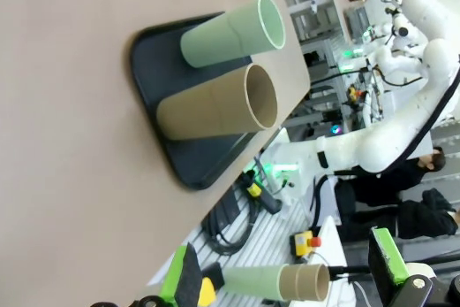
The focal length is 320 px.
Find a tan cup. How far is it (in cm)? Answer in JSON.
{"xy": [216, 105], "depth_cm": 37.0}
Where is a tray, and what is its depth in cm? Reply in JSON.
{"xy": [157, 61], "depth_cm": 43.4}
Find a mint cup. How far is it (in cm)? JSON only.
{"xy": [232, 39], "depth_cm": 44.3}
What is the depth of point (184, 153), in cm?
46.2
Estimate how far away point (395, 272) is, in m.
0.095
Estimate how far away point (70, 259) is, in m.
0.275
